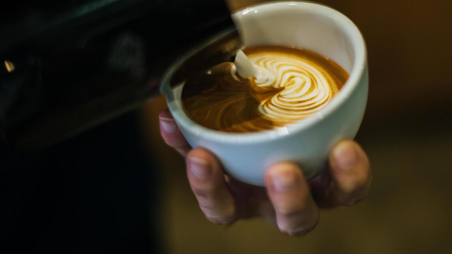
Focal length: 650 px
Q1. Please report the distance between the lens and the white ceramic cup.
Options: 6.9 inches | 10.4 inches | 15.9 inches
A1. 10.4 inches

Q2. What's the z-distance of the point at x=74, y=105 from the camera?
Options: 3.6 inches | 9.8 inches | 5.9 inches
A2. 9.8 inches

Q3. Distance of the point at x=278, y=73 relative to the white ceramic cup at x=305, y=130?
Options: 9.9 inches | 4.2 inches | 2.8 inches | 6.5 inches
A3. 2.8 inches

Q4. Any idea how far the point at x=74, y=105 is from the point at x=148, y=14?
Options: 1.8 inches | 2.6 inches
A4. 1.8 inches

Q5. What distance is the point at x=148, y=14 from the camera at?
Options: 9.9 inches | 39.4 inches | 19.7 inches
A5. 9.9 inches

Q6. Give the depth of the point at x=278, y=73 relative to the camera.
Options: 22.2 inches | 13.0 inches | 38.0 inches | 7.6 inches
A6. 13.0 inches

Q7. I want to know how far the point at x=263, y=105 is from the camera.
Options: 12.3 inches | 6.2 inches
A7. 12.3 inches

